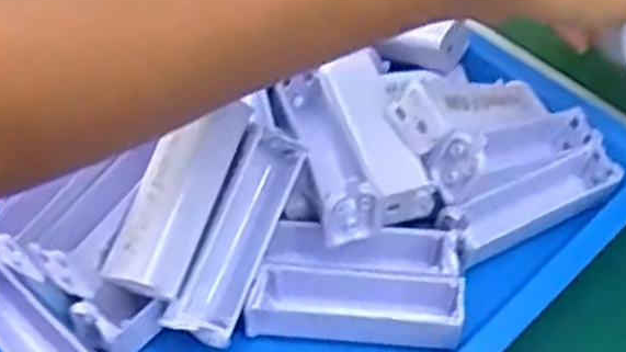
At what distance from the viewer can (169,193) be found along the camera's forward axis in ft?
1.290

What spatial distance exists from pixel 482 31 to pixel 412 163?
0.142 m

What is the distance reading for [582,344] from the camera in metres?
0.413

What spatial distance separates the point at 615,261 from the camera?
43.1cm

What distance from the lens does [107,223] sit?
0.394m

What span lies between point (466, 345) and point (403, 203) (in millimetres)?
80

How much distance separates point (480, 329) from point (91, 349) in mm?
182

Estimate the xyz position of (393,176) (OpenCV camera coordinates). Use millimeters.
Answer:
(41, 0, 426)

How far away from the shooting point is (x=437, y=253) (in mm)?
418

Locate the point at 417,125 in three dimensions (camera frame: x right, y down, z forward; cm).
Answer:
(5.3, -2.5, 42.8)

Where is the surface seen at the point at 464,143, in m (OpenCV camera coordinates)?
(0.075, -0.016, 0.416)

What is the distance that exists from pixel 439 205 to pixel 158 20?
7.04 inches

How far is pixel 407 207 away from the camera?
426mm

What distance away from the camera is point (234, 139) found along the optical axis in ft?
1.333

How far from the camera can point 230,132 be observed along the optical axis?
0.406m

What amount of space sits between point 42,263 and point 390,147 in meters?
0.174

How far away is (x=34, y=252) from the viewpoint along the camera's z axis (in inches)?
15.16
